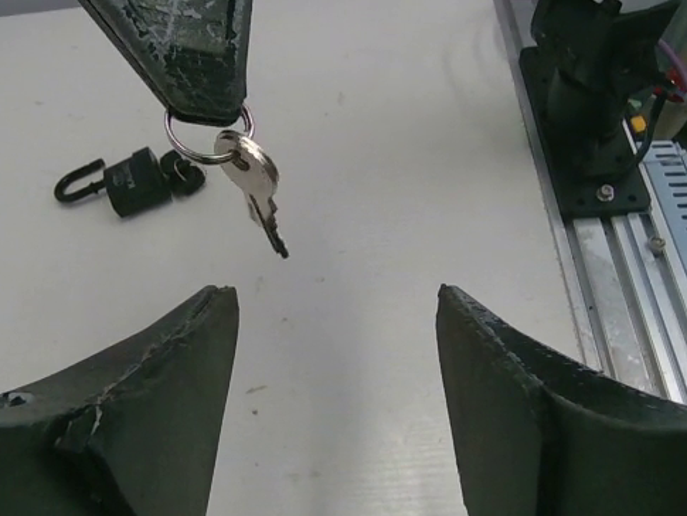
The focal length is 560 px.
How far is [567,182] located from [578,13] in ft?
0.453

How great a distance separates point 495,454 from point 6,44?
0.761 metres

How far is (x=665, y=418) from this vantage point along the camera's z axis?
0.067m

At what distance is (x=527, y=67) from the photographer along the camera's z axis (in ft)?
1.730

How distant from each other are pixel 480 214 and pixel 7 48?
58.9 cm

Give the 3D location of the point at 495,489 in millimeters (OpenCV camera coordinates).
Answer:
(24, 37, 90)

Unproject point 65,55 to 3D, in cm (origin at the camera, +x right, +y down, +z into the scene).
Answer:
(-32.1, -23.3, 62.2)

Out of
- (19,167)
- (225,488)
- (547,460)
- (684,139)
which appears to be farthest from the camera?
(19,167)

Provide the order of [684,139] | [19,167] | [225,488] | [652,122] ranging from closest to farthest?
1. [225,488]
2. [652,122]
3. [684,139]
4. [19,167]

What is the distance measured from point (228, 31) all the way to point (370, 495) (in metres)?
0.330

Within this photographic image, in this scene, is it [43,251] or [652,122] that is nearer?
[652,122]

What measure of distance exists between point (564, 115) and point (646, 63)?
79mm

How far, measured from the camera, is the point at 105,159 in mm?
534

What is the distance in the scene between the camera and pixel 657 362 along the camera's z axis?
15.38 inches

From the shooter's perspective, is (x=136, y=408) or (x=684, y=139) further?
(x=684, y=139)

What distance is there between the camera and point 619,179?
455 mm

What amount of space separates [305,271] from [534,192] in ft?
0.665

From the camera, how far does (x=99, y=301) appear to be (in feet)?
1.497

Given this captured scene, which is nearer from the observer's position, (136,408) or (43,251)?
(136,408)

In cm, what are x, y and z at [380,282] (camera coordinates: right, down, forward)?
(2.9, 1.9, 43.9)

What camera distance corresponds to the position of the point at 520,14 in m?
0.574

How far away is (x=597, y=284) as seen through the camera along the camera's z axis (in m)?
0.423

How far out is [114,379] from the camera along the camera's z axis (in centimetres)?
8.4
